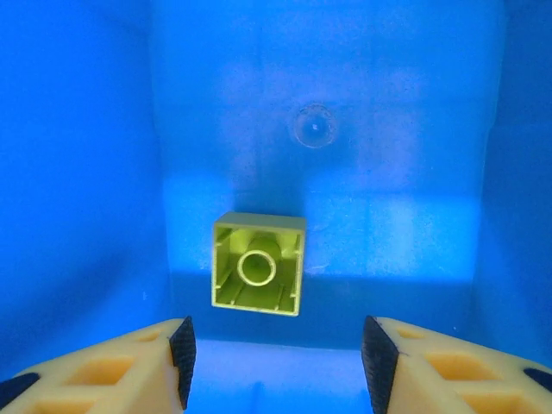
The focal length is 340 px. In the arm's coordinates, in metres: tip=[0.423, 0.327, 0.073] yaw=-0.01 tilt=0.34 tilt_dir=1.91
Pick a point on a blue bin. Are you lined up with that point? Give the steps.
Blue bin: at (385, 121)
Going straight down, the gripper lands at: (287, 293)
Gap right in the image: about 0.035 m
Gap up in the image: about 0.061 m
Image right, in the arm's axes = (cos(yaw), sin(yaw)) = (cos(-0.01), sin(-0.01)) = (1.000, -0.010)
Image up, in the arm's axes = (-sin(yaw), cos(yaw)) = (0.010, 1.000)
Move = gap right * image right + gap up * image up = 0.035 * (1.000, -0.010) + 0.061 * (0.010, 1.000) = (0.036, 0.061) m
New position = tip + move = (0.423, 0.327) + (0.036, 0.061) = (0.459, 0.388) m
Length of the move = sqrt(0.036^2 + 0.061^2) = 0.071 m
Lined up (within 0.02 m)? 0.071 >= 0.02, so no
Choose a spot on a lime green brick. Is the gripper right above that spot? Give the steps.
Lime green brick: at (257, 247)
Going straight down, the gripper lands at: (287, 293)
Gap right in the image: about -0.010 m
Gap up in the image: about 0.017 m
Image right, in the arm's axes = (cos(yaw), sin(yaw)) = (cos(-0.01), sin(-0.01)) = (1.000, -0.010)
Image up, in the arm's axes = (-sin(yaw), cos(yaw)) = (0.010, 1.000)
Move = gap right * image right + gap up * image up = -0.010 * (1.000, -0.010) + 0.017 * (0.010, 1.000) = (-0.010, 0.017) m
New position = tip + move = (0.423, 0.327) + (-0.010, 0.017) = (0.413, 0.344) m
Length of the move = sqrt((-0.010)^2 + 0.017^2) = 0.01972 m
Lined up (within 0.02 m)? 0.01972 < 0.02, so yes
